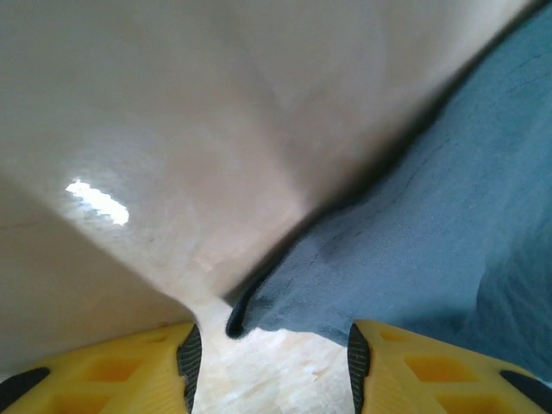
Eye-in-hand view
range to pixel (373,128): 2.8 in
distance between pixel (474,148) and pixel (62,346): 4.4 in
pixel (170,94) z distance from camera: 1.8 in
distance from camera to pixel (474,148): 3.7 in
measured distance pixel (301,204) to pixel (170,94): 1.6 in
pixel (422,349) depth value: 2.8 in
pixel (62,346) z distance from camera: 2.7 in
